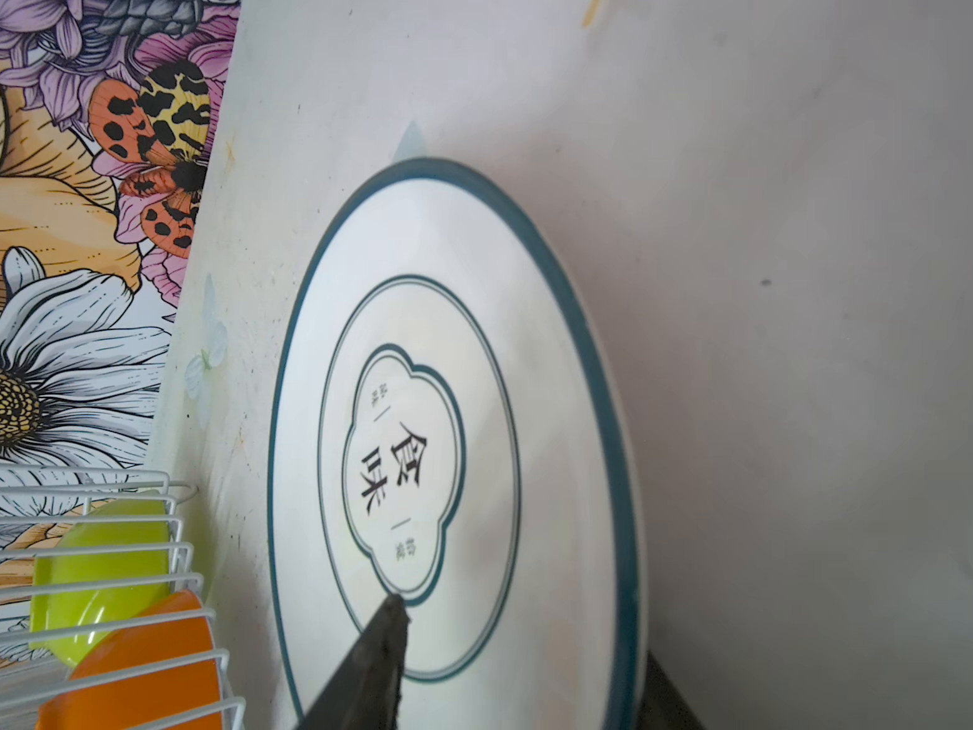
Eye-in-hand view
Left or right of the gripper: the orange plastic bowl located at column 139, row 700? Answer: left
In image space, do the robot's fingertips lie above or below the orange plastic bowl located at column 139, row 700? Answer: Above
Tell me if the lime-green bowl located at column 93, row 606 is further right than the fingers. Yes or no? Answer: No
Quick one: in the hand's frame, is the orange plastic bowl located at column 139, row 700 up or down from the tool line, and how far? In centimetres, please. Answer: down: 11.9
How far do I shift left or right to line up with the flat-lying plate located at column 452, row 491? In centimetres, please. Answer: left: 1.1
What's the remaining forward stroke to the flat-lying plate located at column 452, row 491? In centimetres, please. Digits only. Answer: 2.9
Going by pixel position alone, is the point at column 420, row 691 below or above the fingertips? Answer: Below
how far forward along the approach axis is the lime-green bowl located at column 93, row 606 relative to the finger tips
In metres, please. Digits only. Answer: 0.105
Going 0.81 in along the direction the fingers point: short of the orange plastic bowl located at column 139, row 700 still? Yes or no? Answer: Yes
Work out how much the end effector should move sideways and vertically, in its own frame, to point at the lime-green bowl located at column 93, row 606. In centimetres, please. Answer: left: 23.6; down: 13.7
